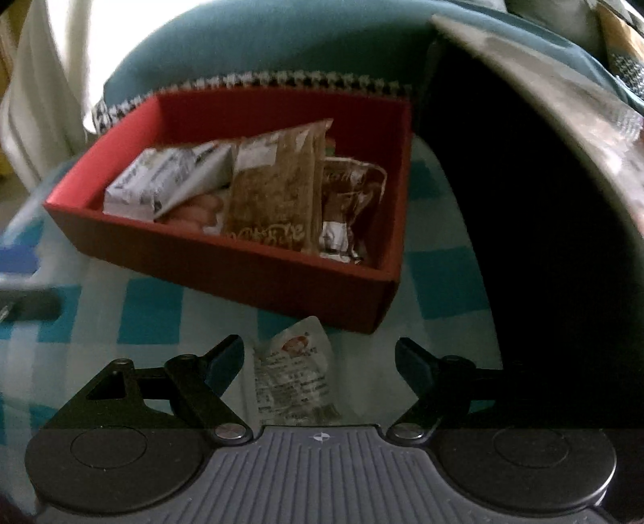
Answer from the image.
how much further back is the brown snack pack at (278, 189) compared to the small white sachet at (294, 379)
A. 3.4 centimetres B. 7.3 centimetres
=> A. 3.4 centimetres
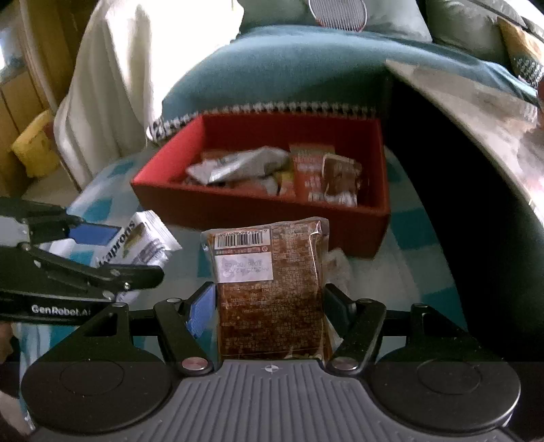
how much further back is the red box at (258, 207) compared to the brown snack packet at (268, 289)
A. 5.3 centimetres B. 10.1 centimetres
=> B. 10.1 centimetres
